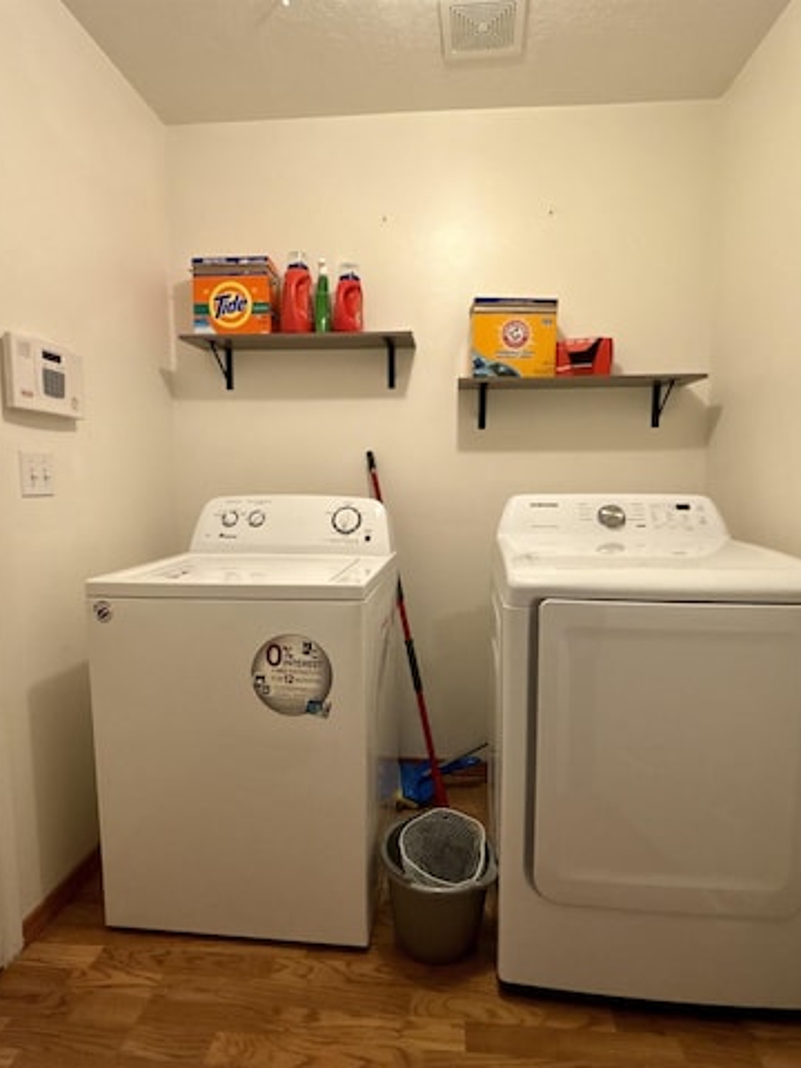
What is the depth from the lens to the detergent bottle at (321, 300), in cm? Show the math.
Edge pixels: (321, 258), (323, 332)
Actual span across the view ≈ 24.8 cm
Span in pixels = √((323 - 321)² + (332 - 258)²) = 74 px
Focal length ≈ 600 px
Depth = focal length × actual span / span in pixels = 600 × 24.8 / 74 = 201.1 cm
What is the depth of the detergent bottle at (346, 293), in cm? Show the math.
Edge pixels: (348, 263), (348, 332)
Actual span across the view ≈ 23.1 cm
Span in pixels = 332 - 263 = 69 px
Depth = focal length × actual span / span in pixels = 600 × 23.1 / 69 = 200.9 cm
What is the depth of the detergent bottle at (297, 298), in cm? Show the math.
Edge pixels: (295, 252), (295, 334)
Actual span across the view ≈ 27.4 cm
Span in pixels = 334 - 252 = 82 px
Depth = focal length × actual span / span in pixels = 600 × 27.4 / 82 = 200.5 cm
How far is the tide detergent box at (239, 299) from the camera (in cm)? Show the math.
Edge pixels: (191, 295), (277, 295)
Actual span across the view ≈ 28.6 cm
Span in pixels = 277 - 191 = 86 px
Depth = focal length × actual span / span in pixels = 600 × 28.6 / 86 = 199.5 cm
